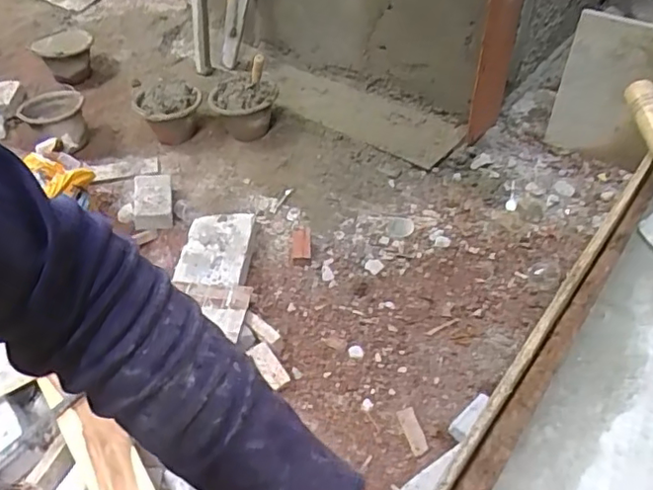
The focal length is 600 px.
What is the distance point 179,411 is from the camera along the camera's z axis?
1.095 feet

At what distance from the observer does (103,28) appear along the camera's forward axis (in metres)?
2.575

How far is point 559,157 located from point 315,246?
2.855 ft

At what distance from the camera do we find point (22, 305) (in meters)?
0.291

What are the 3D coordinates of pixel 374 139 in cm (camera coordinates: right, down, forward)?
(16.3, -35.7, 202.9)

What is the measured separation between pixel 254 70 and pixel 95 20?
3.528ft

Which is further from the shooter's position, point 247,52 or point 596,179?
point 247,52

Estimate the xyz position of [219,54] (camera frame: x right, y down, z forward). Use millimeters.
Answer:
(-442, -787, 2446)

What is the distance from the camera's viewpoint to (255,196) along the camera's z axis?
1931 millimetres

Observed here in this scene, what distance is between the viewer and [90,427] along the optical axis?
1.279m

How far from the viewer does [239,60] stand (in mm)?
2384

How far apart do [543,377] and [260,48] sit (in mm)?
2180

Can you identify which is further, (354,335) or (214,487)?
(354,335)

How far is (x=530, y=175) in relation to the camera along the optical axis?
78.12 inches

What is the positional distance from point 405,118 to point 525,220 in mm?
548

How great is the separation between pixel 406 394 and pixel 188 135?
1.240 meters

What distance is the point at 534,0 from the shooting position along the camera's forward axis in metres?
1.852

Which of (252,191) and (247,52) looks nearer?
(252,191)

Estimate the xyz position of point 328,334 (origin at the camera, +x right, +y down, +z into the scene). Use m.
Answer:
(0.005, 0.240, 1.601)

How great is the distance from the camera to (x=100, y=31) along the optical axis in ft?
8.412

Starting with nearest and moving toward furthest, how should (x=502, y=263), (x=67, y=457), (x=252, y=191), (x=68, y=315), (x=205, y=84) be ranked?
(x=68, y=315), (x=67, y=457), (x=502, y=263), (x=252, y=191), (x=205, y=84)

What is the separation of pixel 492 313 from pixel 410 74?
2.883ft

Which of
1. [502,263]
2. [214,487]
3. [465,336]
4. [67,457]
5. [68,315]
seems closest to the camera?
[68,315]
